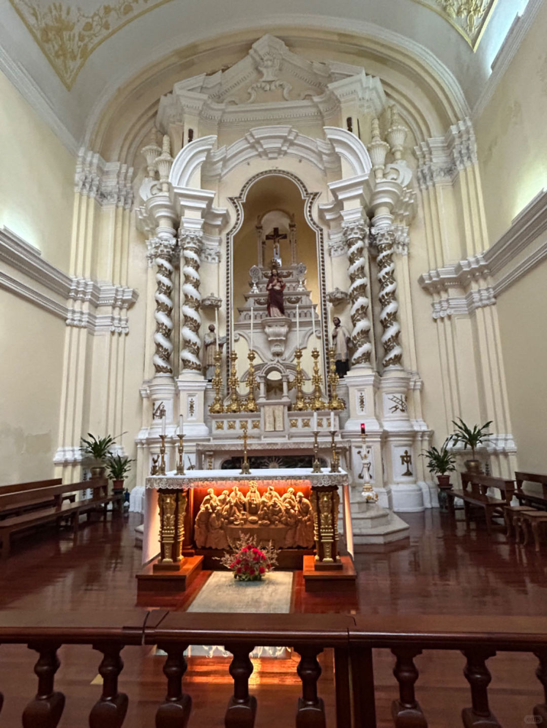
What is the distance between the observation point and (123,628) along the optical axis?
4.24 feet

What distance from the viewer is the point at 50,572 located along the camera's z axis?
4.59 metres

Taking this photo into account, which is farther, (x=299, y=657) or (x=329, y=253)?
(x=329, y=253)

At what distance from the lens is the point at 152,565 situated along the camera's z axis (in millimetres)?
4219

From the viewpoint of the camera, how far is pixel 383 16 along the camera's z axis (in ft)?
32.0

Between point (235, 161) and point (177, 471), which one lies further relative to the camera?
point (235, 161)

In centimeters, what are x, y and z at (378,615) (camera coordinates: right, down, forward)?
(30, 72, 132)

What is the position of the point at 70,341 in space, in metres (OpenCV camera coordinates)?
(-4.06, -0.46, 9.20)

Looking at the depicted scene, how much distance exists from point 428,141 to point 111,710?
1111 cm

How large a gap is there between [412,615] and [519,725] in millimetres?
1325

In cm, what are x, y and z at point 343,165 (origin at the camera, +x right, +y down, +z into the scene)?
(146, -412, 954)

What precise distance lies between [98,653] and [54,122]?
9.41 metres

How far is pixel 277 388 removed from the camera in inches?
359

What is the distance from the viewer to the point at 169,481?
4.29 meters

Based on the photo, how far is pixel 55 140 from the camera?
9031mm

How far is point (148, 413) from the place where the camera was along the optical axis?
30.9 ft

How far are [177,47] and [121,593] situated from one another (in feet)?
36.4

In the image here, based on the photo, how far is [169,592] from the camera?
3900mm

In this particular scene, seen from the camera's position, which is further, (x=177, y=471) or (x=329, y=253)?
(x=329, y=253)

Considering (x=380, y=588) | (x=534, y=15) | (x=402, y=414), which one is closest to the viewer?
(x=380, y=588)

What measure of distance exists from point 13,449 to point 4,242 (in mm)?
3216

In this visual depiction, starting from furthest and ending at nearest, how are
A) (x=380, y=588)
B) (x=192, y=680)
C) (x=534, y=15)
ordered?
(x=534, y=15) → (x=380, y=588) → (x=192, y=680)

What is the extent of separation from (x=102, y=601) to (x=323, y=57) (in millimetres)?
11753
